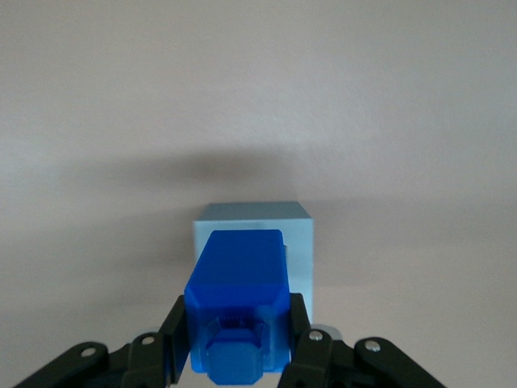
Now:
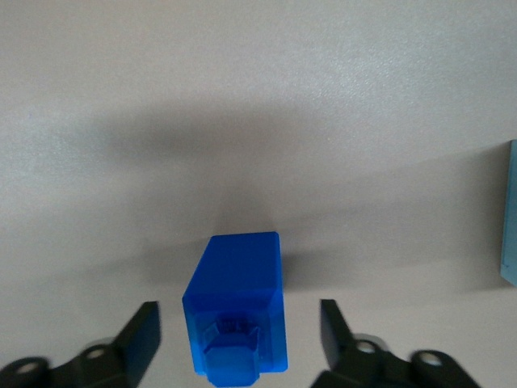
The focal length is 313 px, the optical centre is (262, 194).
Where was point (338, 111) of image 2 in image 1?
[108, 175]
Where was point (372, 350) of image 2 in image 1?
on the gripper
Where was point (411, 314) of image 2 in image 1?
[161, 309]
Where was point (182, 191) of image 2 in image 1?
[9, 214]
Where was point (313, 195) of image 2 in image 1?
[93, 224]
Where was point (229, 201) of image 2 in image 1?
[40, 224]
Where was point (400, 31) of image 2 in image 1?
[143, 133]
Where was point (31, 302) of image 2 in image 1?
out of view
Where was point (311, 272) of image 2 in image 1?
[93, 275]
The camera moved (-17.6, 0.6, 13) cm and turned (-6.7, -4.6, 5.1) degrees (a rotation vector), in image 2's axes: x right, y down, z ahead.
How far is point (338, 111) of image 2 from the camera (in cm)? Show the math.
In image 1: (108, 175)
Lens distortion: small
Corrected for the turn = (108, 175) rotated by (6.7, 4.6, -5.1) degrees = (134, 152)
Shift in x = 134 - 338 = -204 px
Pixels from centre = 134 - 262 = -128 px
Depth = (focal length * move right - pixels from centre * move ahead) / shift = (313 * (-17.6) - (-128) * 13) / (-204) = (-5508.8 - (-1664)) / (-204) = -3844.8 / (-204) = 18.8 cm
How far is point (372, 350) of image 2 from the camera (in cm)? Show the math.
In image 1: it moves with the camera, so can't triangulate
Depth by eye ≈ 9.6 cm
